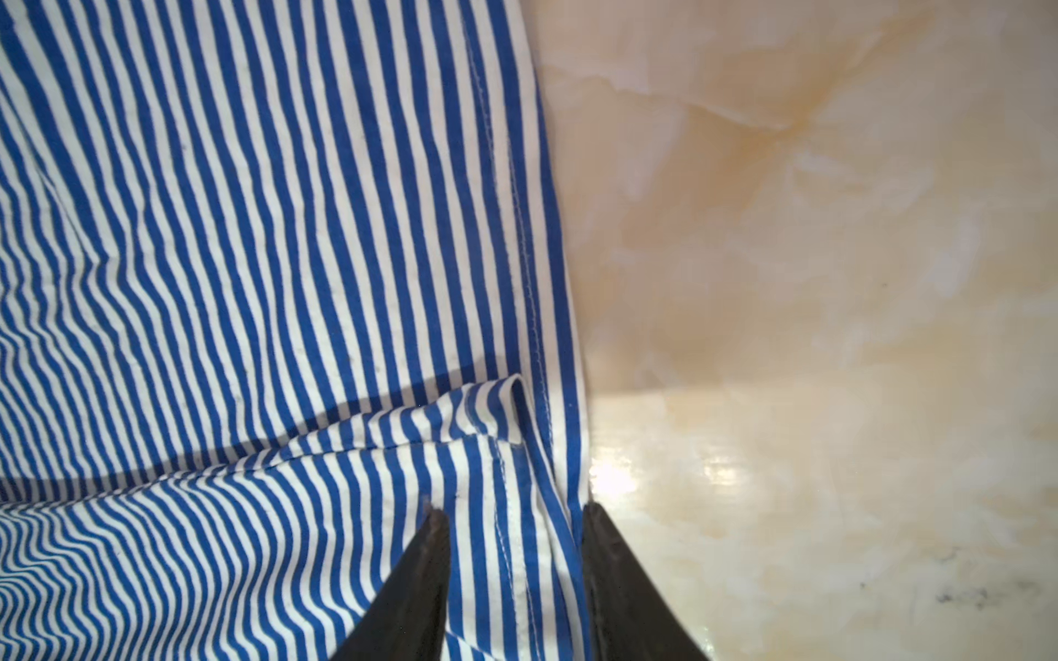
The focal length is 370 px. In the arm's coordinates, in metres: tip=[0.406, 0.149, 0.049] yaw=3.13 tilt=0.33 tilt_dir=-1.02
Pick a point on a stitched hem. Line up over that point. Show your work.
Stitched hem: pixel (532, 286)
Going straight down, the gripper lands at: (538, 461)
Offset right in the picture ≈ -0.003 m
Offset up in the picture ≈ 0.057 m
Picture right, in the arm's axes = (cos(yaw), sin(yaw)) = (cos(3.13), sin(3.13)) = (-1.000, 0.012)
Picture up, in the arm's axes = (-sin(yaw), cos(yaw)) = (-0.012, -1.000)
Move = offset right * picture right + offset up * picture up = -0.003 * (-1.000, 0.012) + 0.057 * (-0.012, -1.000) = (0.002, -0.057) m
Goal = tip + move = (0.406, 0.149) + (0.002, -0.057) = (0.408, 0.092) m
Distance to move = sqrt(0.002^2 + (-0.057)^2) = 0.057 m
Lined up before the move (within 0.02 m)? 0.057 >= 0.02, so no
